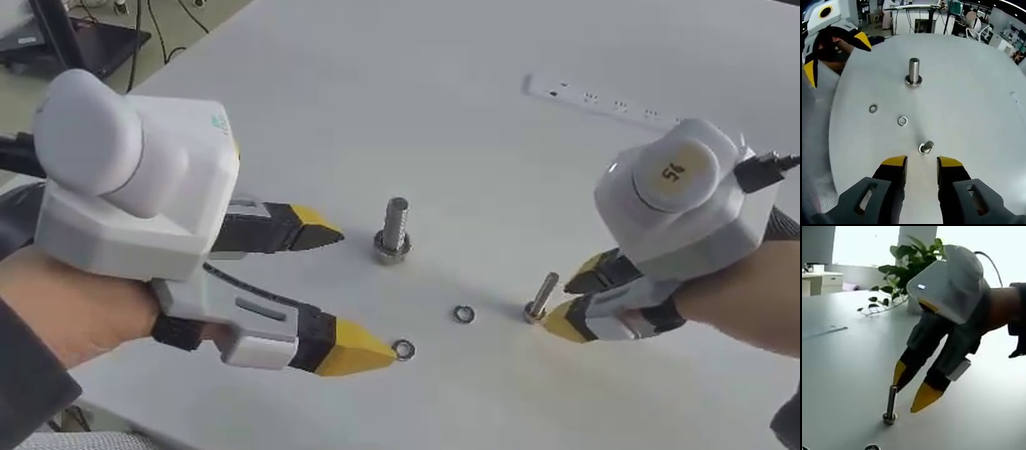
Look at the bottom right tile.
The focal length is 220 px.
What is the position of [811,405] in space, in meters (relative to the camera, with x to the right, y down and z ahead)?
(-0.155, 0.099, 0.286)

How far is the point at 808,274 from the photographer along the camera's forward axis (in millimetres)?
3042

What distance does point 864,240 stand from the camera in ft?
11.758

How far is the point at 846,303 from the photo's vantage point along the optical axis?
1021mm

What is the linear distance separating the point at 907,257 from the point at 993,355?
0.567 meters

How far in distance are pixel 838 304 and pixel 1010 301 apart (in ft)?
2.863

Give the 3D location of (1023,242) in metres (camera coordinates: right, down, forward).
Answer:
(1.324, -1.204, 2.177)

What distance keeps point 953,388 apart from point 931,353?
153mm

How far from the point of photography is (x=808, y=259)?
4557 mm

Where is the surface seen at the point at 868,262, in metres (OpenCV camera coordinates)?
(-0.769, -1.363, 3.613)

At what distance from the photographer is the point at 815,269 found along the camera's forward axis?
3.446 metres

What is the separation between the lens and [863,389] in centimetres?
35.3

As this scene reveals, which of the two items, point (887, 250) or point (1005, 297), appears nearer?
point (1005, 297)

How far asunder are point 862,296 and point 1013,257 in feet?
6.500

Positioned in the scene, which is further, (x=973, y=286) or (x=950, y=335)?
(x=950, y=335)

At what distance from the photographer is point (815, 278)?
315.7 cm

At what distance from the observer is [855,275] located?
378.1 cm

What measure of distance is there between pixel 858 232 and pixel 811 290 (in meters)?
1.422

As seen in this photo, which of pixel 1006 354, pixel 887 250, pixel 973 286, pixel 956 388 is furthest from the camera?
pixel 887 250

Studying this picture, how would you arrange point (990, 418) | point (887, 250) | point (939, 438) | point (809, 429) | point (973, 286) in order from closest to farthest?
point (973, 286)
point (809, 429)
point (939, 438)
point (990, 418)
point (887, 250)

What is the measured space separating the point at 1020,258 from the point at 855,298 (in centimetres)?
208.0

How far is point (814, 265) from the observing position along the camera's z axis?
346.6 cm

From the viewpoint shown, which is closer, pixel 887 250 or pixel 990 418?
pixel 990 418
